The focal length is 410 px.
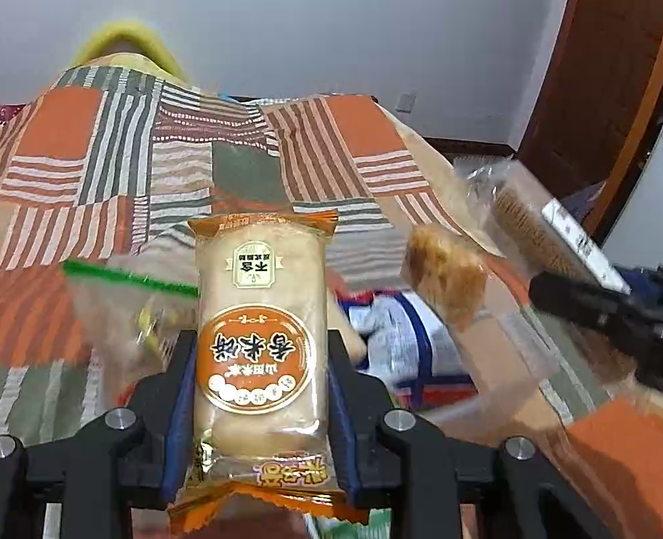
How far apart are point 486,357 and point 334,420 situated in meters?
0.261

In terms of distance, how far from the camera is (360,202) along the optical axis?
0.568m

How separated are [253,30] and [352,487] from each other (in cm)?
159.0

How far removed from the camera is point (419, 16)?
4.985ft

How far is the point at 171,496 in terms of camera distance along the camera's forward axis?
0.223 ft

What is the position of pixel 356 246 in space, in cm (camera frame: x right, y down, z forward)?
(2.7, -2.4, 43.7)

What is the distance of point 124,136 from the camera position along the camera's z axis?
518mm

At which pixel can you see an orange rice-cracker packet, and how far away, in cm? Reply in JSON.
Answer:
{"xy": [260, 341], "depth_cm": 10.3}

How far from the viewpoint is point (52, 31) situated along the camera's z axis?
3.274 feet

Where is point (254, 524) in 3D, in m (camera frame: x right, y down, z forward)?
(-0.037, 0.143, 0.193)

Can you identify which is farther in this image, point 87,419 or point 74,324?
point 74,324

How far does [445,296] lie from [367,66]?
1617 mm

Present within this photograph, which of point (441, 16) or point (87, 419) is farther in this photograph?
point (441, 16)

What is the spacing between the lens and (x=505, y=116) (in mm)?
2130

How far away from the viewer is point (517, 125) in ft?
7.155

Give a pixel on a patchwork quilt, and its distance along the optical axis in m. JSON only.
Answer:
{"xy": [49, 287], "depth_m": 0.309}

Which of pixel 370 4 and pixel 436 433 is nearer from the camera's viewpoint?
pixel 436 433

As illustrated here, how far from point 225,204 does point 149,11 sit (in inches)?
45.17

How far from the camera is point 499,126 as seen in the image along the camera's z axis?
85.35 inches
